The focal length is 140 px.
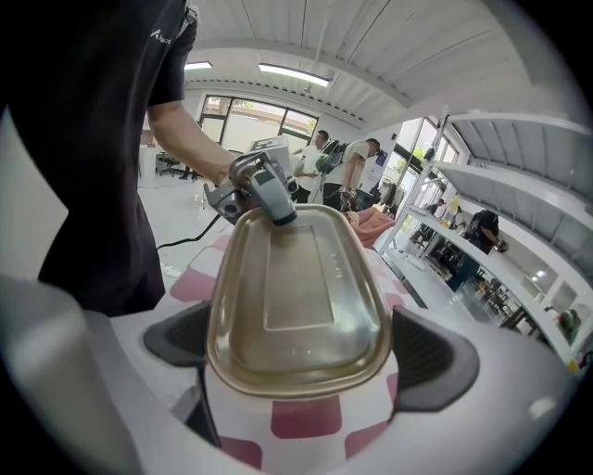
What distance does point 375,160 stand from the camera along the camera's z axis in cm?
387.2

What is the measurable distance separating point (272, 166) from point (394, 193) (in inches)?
214.72

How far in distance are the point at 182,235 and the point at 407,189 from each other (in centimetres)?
693.9

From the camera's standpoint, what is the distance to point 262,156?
0.581 feet

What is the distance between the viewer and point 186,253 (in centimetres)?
129.5

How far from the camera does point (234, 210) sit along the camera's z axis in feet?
0.67

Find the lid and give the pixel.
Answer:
(297, 288)

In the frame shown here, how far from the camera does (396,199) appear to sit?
14.269 feet

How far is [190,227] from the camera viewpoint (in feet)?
5.43

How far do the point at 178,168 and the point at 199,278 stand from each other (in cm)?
528.5

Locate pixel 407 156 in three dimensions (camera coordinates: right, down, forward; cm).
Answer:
(408.6, -302.3, 397.5)

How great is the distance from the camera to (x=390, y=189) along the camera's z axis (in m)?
4.14

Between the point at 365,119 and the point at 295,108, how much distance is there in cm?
208.7

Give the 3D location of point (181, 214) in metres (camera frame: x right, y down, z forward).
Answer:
(-1.836, -0.356, 1.810)

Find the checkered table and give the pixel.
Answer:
(305, 418)

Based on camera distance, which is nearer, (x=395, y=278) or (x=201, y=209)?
(x=395, y=278)

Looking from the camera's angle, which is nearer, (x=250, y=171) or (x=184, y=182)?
(x=250, y=171)

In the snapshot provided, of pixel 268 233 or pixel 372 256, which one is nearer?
pixel 268 233

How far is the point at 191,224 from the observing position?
173.3 cm
